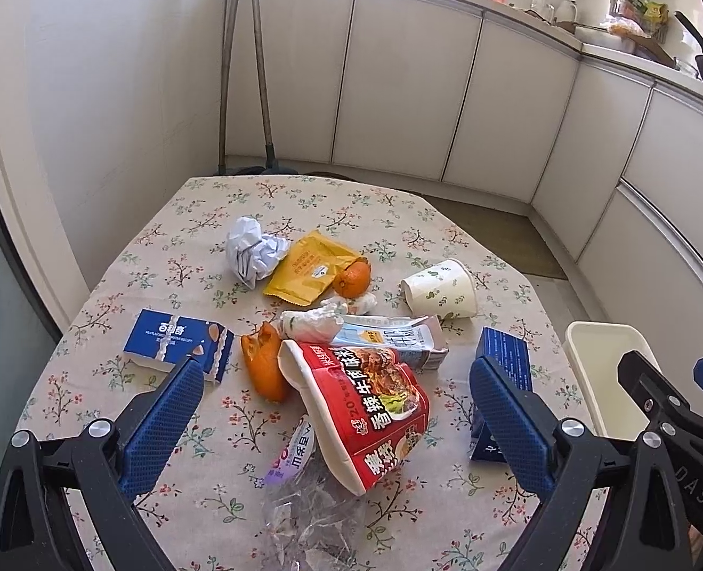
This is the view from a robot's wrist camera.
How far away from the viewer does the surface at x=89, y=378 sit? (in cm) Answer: About 24.1 cm from the camera.
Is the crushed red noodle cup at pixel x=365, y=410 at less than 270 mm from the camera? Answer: Yes.
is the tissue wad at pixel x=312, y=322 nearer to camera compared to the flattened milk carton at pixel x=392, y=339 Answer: Yes.
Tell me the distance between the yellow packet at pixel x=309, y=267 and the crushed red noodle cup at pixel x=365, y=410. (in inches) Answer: The distance is about 9.0 in.
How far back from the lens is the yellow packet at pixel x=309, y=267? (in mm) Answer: I'd say 400 mm.
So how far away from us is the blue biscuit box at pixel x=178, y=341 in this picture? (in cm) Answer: Around 27.8 cm.
